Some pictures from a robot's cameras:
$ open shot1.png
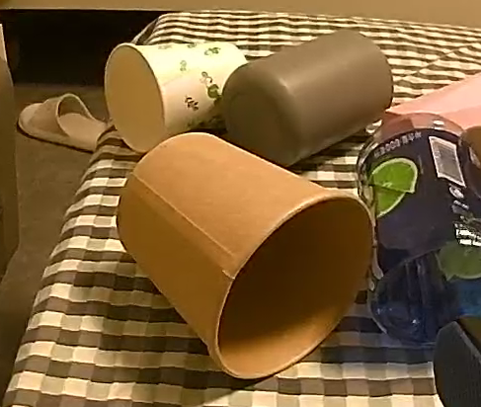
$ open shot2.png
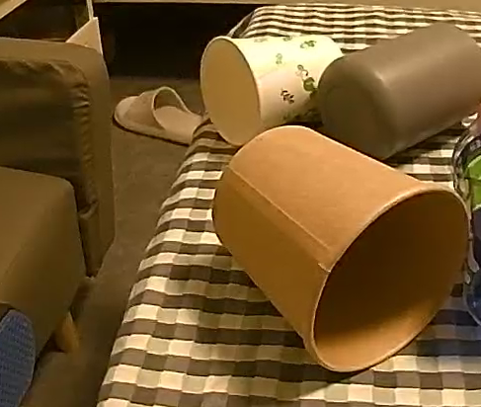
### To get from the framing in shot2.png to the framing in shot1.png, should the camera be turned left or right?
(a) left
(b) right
(b) right

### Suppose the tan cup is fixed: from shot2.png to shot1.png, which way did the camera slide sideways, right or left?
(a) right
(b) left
(a) right

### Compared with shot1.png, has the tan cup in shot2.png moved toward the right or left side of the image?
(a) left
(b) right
(b) right

